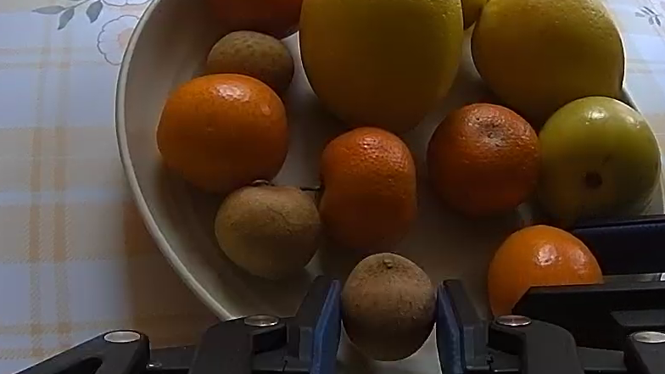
[request] Were the small brown fruit located at (388, 294) swapped with the brown kiwi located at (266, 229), would the small brown fruit located at (388, 294) move toward the left side of the frame? Answer in JSON.
[reply] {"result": "yes"}
[request] If a sheet slid horizontally across the camera's lens and covered the brown kiwi before the small brown fruit located at (388, 294), which side did it come in from, right or left? Answer in JSON.
[reply] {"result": "left"}
